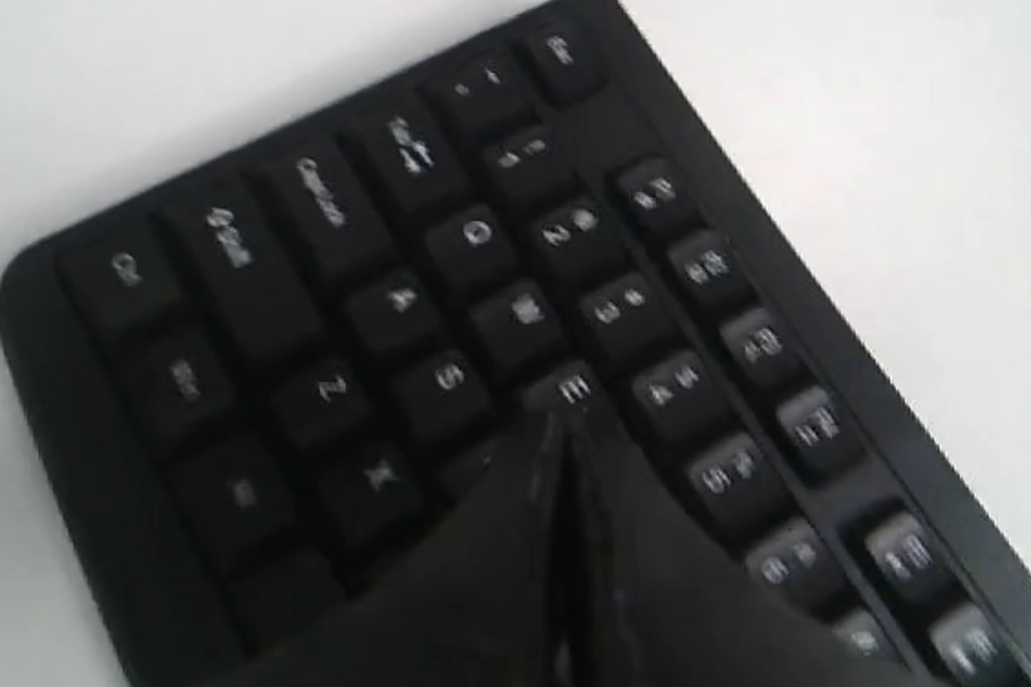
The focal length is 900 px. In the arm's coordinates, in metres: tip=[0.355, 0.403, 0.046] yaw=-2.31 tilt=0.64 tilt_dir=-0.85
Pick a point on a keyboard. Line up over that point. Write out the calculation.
Keyboard: pixel (275, 359)
Going straight down, the gripper lands at: (526, 527)
Offset right in the picture ≈ -0.048 m
Offset up in the picture ≈ 0.029 m
Picture right, in the arm's axes = (cos(yaw), sin(yaw)) = (cos(-2.31), sin(-2.31)) = (-0.674, -0.739)
Picture up, in the arm's axes = (-sin(yaw), cos(yaw)) = (0.739, -0.674)
Move = offset right × picture right + offset up × picture up = -0.048 × (-0.674, -0.739) + 0.029 × (0.739, -0.674) = (0.054, 0.016) m
New position = tip + move = (0.355, 0.403) + (0.054, 0.016) = (0.409, 0.419) m
Length of the move = √(0.054² + 0.016²) = 0.056 m
Lined up already (within 0.02 m)? 0.056 ≥ 0.02, so no
